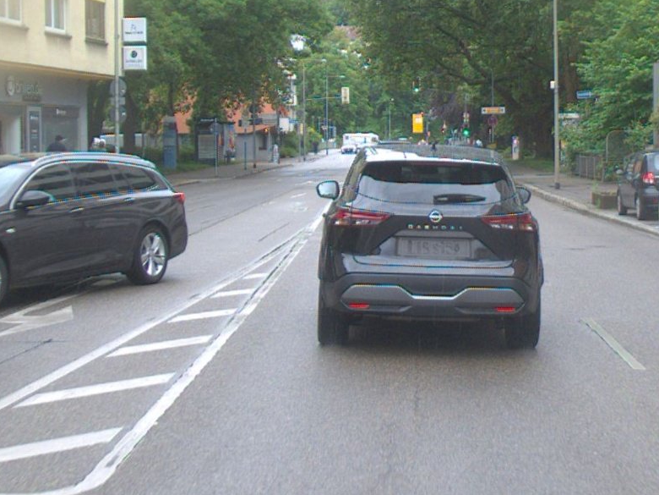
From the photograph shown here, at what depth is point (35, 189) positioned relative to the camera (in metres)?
14.3

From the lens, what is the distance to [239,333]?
1247 cm

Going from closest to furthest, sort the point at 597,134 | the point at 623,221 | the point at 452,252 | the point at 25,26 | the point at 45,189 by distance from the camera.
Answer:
the point at 452,252 < the point at 45,189 < the point at 623,221 < the point at 25,26 < the point at 597,134

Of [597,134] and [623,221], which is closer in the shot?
[623,221]

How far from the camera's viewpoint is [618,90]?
4819 cm

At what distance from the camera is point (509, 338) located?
1020 cm

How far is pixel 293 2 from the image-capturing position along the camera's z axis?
216ft

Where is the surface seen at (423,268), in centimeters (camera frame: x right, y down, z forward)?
(70, 15, 1014)

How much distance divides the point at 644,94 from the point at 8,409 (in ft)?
136

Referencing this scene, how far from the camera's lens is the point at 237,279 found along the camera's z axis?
55.2 feet

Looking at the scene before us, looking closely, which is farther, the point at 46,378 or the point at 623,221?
the point at 623,221

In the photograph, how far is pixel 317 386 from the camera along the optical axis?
10.1 metres

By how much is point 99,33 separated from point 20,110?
5.90 metres

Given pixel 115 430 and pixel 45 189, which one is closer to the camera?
pixel 115 430

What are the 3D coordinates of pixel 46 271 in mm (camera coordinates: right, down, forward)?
(-2819, 221, 14022)

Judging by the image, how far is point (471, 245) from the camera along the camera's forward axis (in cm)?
1007

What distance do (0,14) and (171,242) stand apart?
2644cm

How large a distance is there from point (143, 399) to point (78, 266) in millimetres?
5132

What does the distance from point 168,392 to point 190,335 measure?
2695mm

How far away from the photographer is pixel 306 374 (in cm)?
1059

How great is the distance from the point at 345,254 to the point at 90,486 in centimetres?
340

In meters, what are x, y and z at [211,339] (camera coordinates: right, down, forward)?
(-1.02, 0.76, 12.15)

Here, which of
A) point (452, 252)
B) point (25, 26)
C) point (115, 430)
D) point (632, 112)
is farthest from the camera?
point (632, 112)
